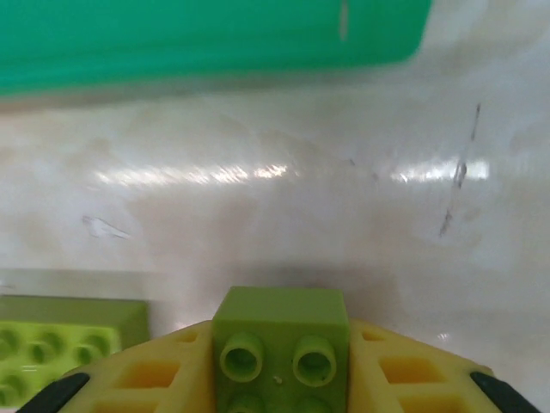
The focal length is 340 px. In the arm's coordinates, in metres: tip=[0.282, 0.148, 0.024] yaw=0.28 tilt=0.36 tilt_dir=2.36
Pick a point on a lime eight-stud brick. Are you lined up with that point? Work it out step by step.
Lime eight-stud brick: pixel (281, 339)
Going straight down, the gripper lands at: (277, 338)
Offset right in the image ≈ 0.004 m
Offset up in the image ≈ 0.007 m
Image right, in the arm's axes = (cos(yaw), sin(yaw)) = (cos(0.28), sin(0.28)) = (0.961, 0.276)
Image up, in the arm's axes = (-sin(yaw), cos(yaw)) = (-0.276, 0.961)
Move = offset right · image right + offset up · image up = 0.004 · (0.961, 0.276) + 0.007 · (-0.276, 0.961) = (0.002, 0.008) m
New position = tip + move = (0.282, 0.148) + (0.002, 0.008) = (0.284, 0.156) m
Length of the move = √(0.002² + 0.008²) = 0.008 m
Lined up (within 0.02 m)? 0.008 < 0.02, so yes
